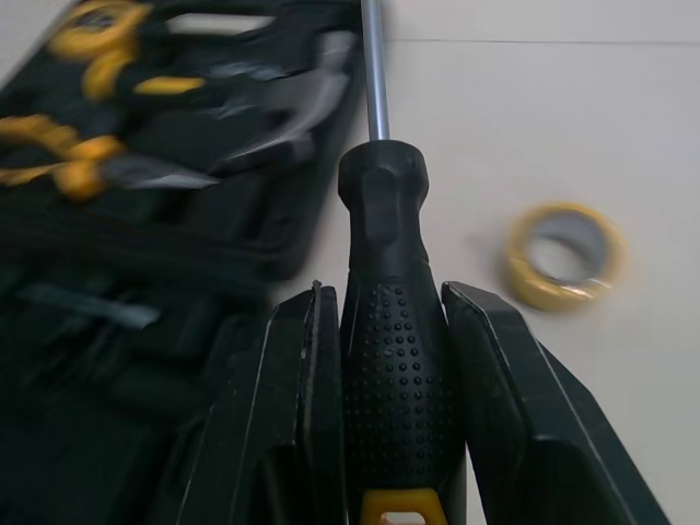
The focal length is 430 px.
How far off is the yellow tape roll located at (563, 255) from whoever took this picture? 18.7 cm
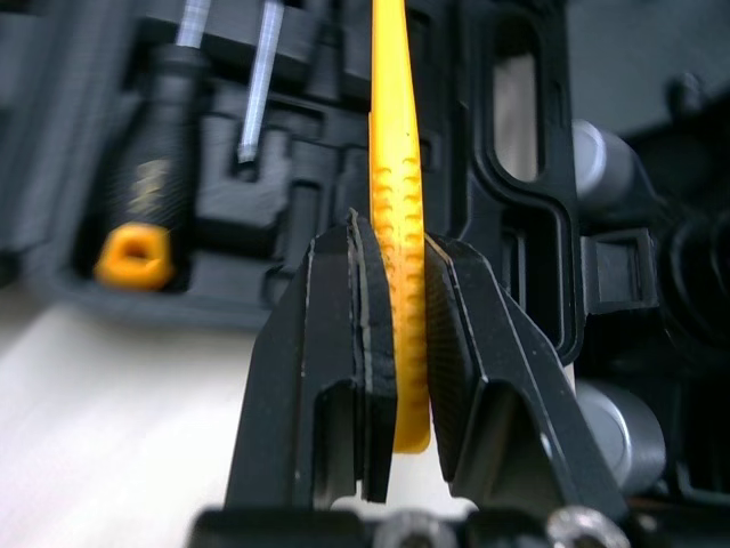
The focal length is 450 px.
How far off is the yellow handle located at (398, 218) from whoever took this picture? 9.2 cm
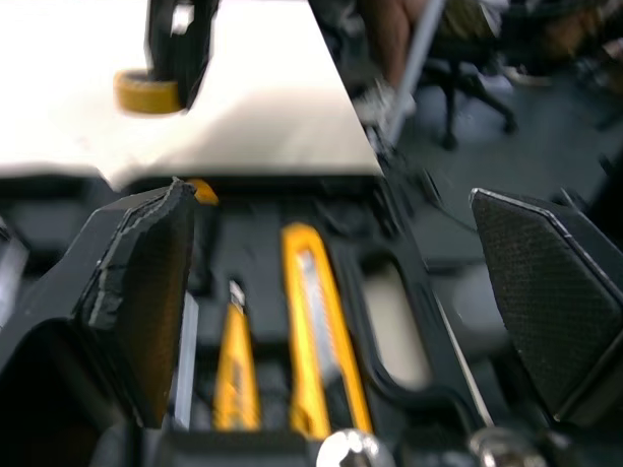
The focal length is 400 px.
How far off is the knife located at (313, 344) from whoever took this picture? 21.1 cm
